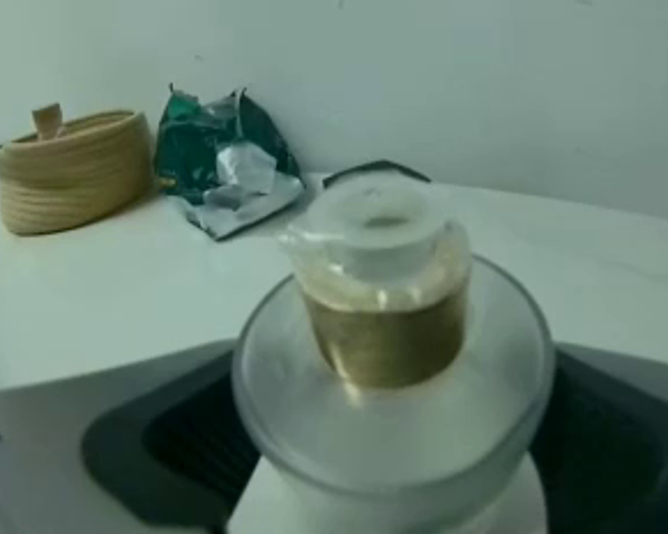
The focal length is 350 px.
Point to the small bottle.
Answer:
(388, 360)

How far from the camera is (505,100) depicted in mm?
249

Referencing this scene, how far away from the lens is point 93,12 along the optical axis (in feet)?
0.971

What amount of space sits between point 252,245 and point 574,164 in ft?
0.953

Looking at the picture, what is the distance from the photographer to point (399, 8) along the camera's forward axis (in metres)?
0.227

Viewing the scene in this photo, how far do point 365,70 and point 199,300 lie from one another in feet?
0.737

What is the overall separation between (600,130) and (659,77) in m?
0.077

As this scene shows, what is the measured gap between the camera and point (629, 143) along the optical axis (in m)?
0.237

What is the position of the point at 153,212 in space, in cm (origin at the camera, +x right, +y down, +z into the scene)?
(-17.0, -4.4, 31.3)

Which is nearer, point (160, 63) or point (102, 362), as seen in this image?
point (102, 362)

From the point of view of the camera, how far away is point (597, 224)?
21.0 centimetres

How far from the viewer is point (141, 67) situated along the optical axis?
32.2 cm

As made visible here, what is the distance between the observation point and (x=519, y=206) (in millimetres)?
246

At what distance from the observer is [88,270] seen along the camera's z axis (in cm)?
24.8

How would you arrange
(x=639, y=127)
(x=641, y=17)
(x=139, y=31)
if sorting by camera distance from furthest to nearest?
(x=139, y=31)
(x=639, y=127)
(x=641, y=17)

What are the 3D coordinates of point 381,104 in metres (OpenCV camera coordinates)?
(0.040, -0.143, 0.282)

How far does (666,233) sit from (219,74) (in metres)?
0.413
